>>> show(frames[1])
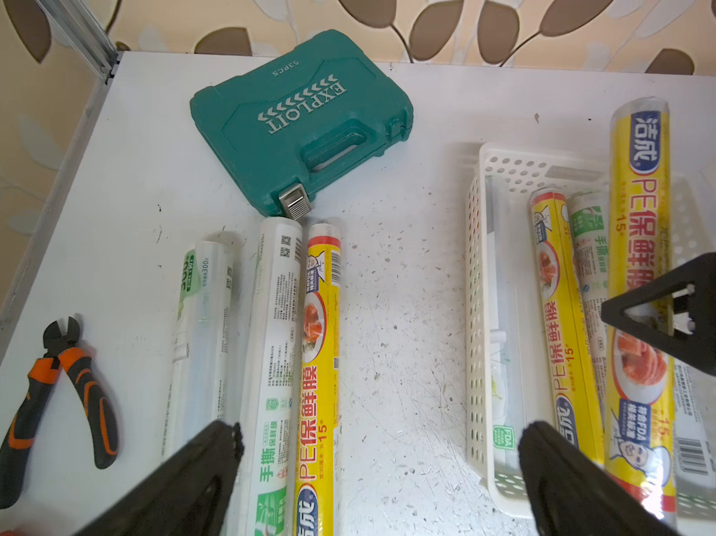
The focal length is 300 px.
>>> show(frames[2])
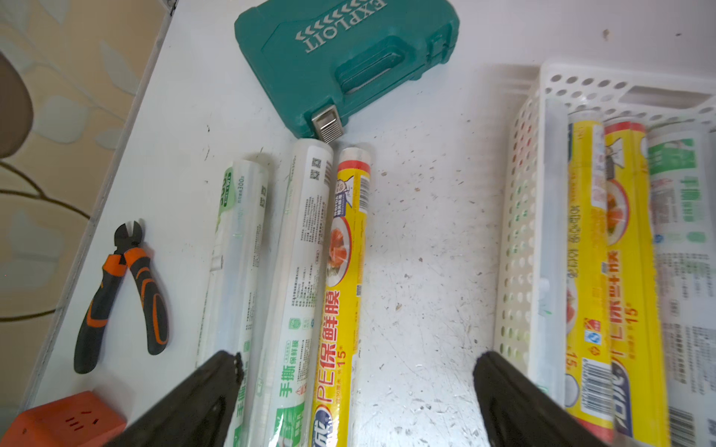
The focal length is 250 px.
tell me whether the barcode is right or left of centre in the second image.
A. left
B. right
B.

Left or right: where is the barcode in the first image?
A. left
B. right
B.

